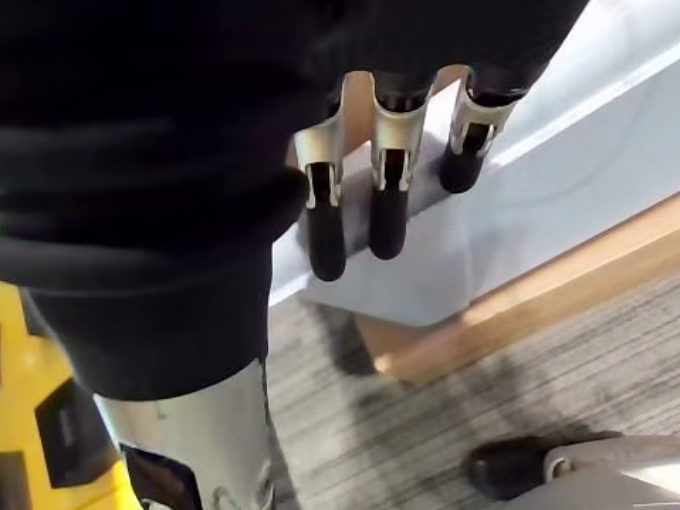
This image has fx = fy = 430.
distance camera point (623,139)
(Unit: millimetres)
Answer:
206 millimetres
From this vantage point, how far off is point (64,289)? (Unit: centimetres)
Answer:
5.5 centimetres
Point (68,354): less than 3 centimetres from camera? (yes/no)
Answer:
no
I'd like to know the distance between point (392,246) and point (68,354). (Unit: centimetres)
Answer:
10.6 centimetres
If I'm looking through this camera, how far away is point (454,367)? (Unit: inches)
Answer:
22.1 inches
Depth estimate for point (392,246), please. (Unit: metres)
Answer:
0.151 metres
